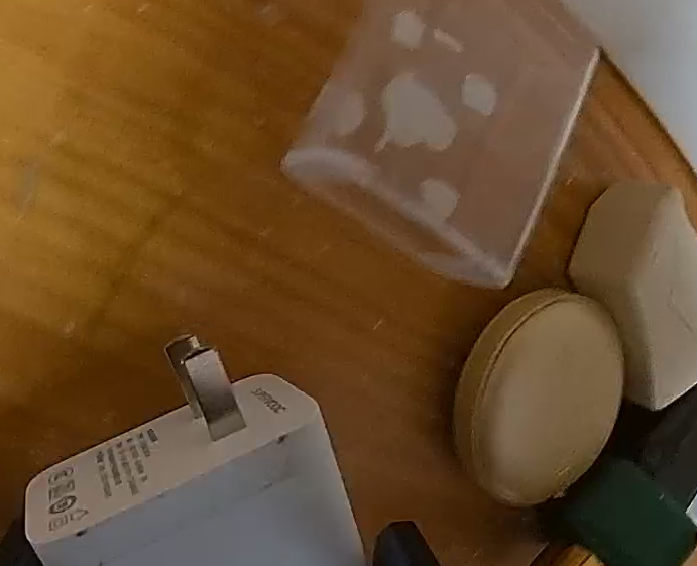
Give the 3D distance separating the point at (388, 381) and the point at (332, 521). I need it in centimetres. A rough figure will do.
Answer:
My estimate is 4cm.
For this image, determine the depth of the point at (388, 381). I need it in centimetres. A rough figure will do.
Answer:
That's 13cm.
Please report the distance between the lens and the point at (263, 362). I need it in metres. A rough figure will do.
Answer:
Roughly 0.12m.
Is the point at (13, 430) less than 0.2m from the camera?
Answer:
Yes
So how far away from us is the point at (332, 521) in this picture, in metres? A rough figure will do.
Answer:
Its depth is about 0.10m.
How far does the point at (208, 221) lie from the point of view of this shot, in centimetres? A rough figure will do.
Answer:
About 11cm from the camera.
